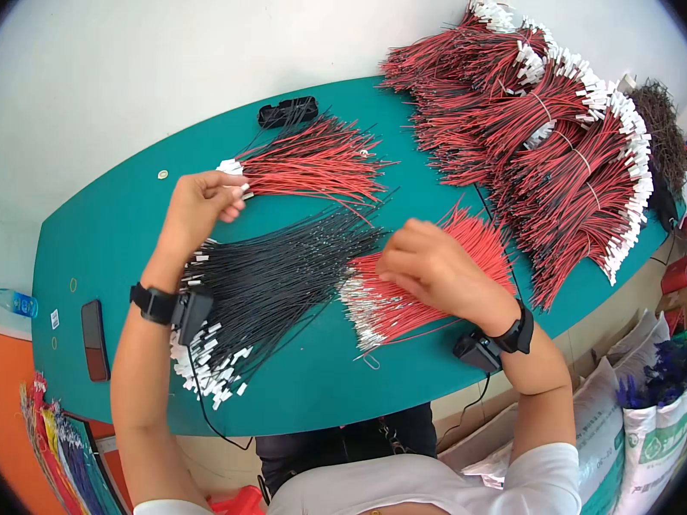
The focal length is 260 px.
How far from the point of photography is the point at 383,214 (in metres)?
0.37

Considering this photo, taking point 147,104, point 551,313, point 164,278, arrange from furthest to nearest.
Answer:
point 147,104
point 551,313
point 164,278

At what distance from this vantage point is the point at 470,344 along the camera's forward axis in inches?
10.15

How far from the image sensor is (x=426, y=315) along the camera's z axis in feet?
1.00

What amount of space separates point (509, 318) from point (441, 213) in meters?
0.19

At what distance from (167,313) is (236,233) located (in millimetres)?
168

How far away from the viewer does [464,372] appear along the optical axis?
0.984 feet

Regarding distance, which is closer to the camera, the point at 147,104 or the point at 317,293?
the point at 317,293

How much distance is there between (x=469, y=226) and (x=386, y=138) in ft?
0.66

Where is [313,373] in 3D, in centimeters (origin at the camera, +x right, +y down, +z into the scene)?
(-3.7, 14.7, 30.9)

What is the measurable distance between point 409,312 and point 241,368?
0.23 m

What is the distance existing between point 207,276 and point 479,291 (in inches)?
13.00

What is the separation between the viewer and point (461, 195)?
375 millimetres

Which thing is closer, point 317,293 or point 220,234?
point 317,293

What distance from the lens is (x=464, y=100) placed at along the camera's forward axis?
35.6 centimetres

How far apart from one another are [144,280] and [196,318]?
0.243ft

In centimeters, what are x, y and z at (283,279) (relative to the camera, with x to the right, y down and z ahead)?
(-7.4, 2.8, 32.3)

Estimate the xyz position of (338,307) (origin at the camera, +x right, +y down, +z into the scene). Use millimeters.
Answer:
(-7, 63, 330)

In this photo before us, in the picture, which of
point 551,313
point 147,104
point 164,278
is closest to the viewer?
point 164,278

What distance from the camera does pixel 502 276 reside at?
321mm

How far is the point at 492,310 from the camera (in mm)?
230

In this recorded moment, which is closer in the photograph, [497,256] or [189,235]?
[189,235]

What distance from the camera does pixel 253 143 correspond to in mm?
387
